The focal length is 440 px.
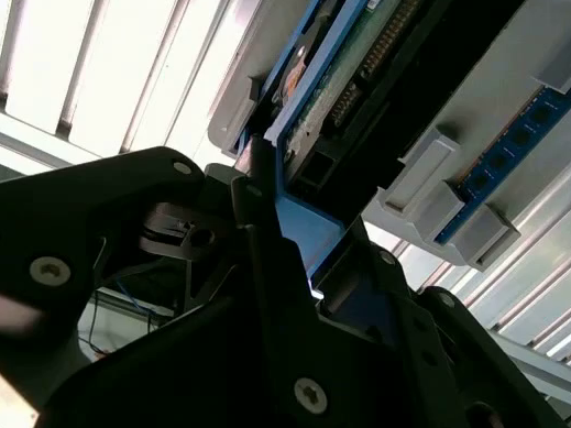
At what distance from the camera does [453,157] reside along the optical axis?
26.3 centimetres

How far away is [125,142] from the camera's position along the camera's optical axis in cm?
27.1

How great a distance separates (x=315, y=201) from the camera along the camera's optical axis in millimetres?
129

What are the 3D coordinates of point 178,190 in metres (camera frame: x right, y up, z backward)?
(-0.026, 0.006, -0.105)

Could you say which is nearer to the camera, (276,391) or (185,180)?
(276,391)

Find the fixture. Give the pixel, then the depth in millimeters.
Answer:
[438, 176], 273 millimeters

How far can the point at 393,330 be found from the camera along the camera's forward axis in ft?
0.306

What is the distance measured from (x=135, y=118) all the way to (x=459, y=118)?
193mm

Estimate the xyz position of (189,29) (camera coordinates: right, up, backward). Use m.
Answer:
(-0.053, 0.102, -0.237)

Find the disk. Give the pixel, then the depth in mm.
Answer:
[372,48], 110 mm

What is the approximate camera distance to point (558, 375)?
1.295ft

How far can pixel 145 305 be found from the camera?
109.9 cm

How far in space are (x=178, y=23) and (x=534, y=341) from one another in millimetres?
365

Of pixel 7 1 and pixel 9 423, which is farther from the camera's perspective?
pixel 7 1

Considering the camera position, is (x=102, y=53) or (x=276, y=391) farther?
(x=102, y=53)

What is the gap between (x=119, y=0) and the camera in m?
0.228

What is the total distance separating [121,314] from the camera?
4.150 ft

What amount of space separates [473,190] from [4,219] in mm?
254

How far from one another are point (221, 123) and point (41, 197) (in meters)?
0.186
